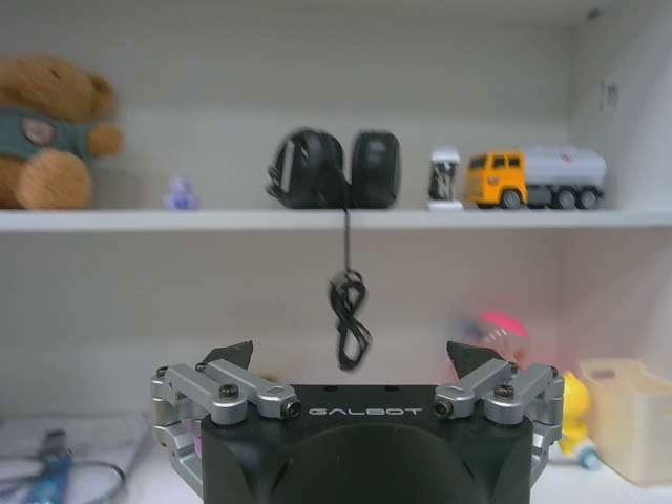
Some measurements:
(1) Give me the depth of the point at (345,54). (in centimetres) Digits only.
Solution: 65.7
(2) Could you estimate how far the point at (303,361) is from the camera? (in centimetres) Digits only.
Solution: 70.0
(3) What's the camera depth reading for the point at (278,223)? (in centimetres) Digits only.
Solution: 43.6
(4) How far would I have to move to get from the point at (648,149) to the point at (345,54) in a straight line? (in centimetres) Digits only.
Solution: 46.1
(5) Estimate the distance from the camera to the point at (524,302). (in centimetres) Digits only.
Solution: 74.7
(6) For this image, determine the depth of the point at (462,72). (in centimetres) Digits only.
Solution: 68.8
